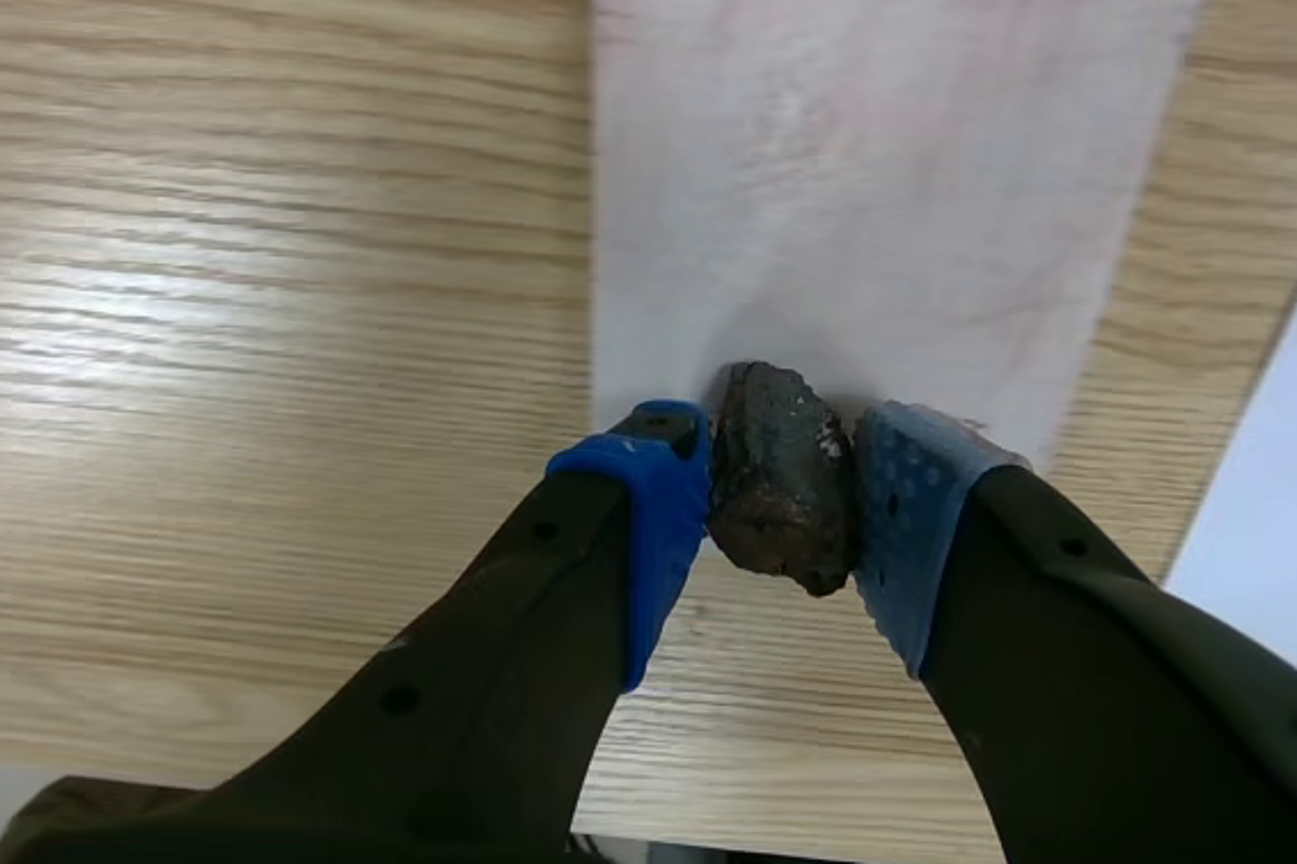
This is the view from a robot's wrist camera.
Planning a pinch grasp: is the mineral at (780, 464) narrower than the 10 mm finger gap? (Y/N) N
